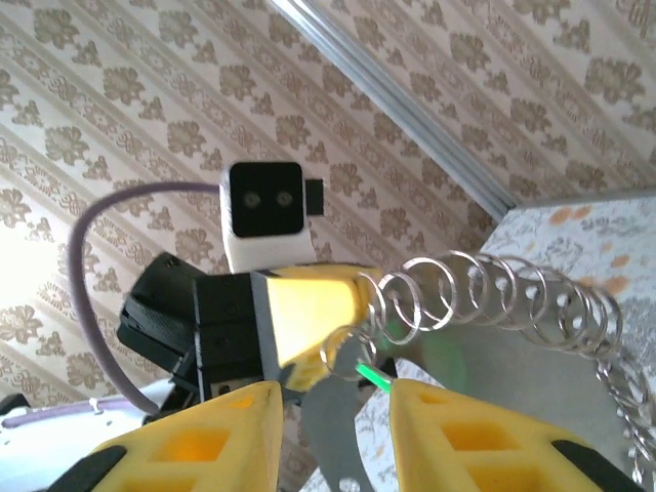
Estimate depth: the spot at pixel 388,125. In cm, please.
Somewhere near 80.5 cm.
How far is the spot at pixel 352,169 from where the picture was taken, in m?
Maybe 0.792 m.
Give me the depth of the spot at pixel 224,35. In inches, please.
Its depth is about 28.8 in.
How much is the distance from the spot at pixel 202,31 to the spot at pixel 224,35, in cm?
Best guess: 4.0 cm.
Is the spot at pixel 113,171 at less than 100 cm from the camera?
Yes
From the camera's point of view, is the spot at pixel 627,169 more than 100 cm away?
No
